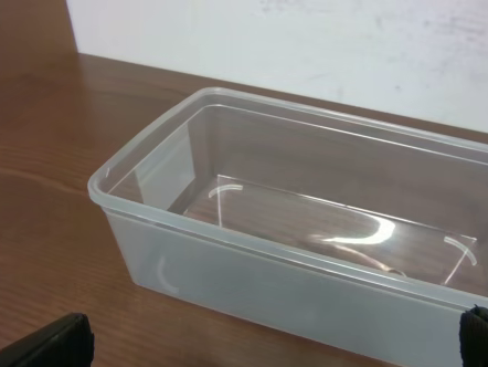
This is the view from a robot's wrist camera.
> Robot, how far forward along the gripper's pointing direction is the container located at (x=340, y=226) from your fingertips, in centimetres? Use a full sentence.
To be level with the container located at (x=340, y=226), the gripper must still advance 24.4 cm.
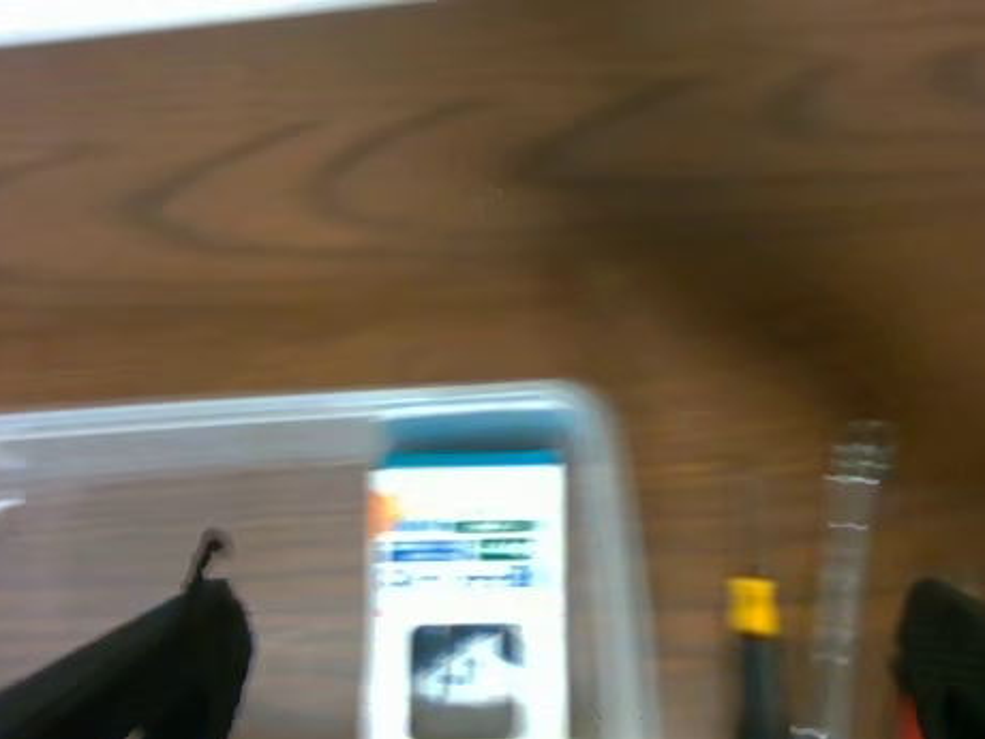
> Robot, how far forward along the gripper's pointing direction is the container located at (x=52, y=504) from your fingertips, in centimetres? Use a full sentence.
To be level with the container located at (x=52, y=504), the gripper must still advance 18.9 cm.
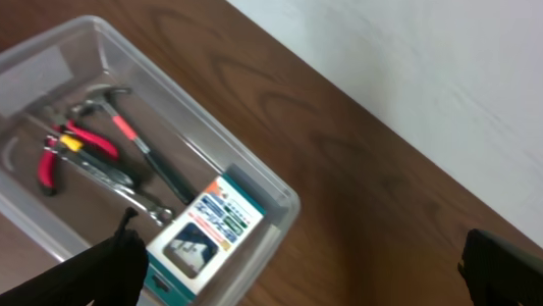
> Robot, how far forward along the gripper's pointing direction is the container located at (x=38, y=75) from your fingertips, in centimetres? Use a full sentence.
To be level with the container located at (x=38, y=75), the gripper must still advance 26.0 cm.
